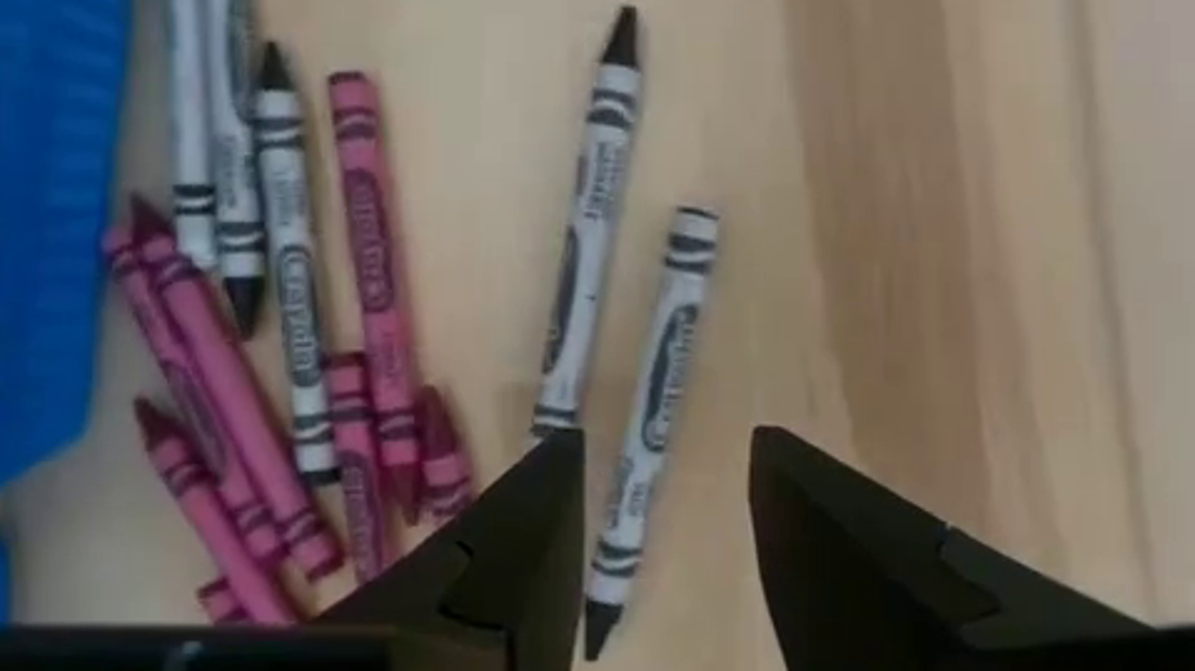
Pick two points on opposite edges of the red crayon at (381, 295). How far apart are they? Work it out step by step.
Physical size ≈ 9.2 cm
Edges: (350, 74), (413, 523)
Size in pixels = sqrt((413 - 350)^2 + (523 - 74)^2) = 453 px
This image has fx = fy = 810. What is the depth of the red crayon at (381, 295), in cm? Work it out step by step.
Distance = focal length * physical size / size in pixels = 810 * 9.2 / 453 = 16.5 cm
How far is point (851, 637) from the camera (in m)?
0.075
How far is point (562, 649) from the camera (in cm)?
8.4
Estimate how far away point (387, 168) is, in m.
0.165
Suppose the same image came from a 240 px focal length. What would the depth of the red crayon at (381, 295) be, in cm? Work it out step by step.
Distance = focal length * physical size / size in pixels = 240 * 9.2 / 453 = 4.9 cm
